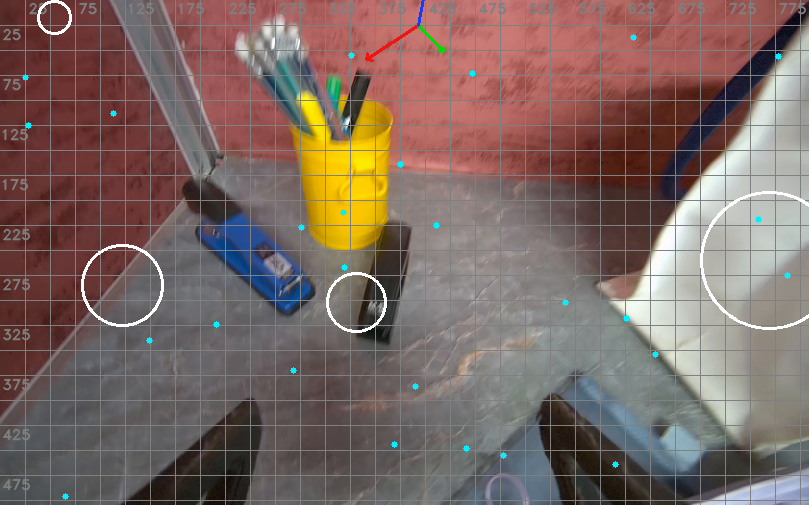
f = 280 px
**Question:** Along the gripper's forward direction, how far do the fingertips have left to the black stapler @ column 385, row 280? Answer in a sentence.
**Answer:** The black stapler @ column 385, row 280 is 13.9 centimetres ahead.

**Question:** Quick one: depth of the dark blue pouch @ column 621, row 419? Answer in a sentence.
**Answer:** Its depth is about 21.5 centimetres.

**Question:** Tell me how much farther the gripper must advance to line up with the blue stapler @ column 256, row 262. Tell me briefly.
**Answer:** About 14.4 centimetres, forward only.

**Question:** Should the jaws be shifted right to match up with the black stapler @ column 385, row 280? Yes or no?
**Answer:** No.

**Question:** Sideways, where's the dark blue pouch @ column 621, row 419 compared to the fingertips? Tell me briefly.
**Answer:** Around 16.7 centimetres right.

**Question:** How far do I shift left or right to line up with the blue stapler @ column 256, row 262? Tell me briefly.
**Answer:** 12.0 centimetres left or so.

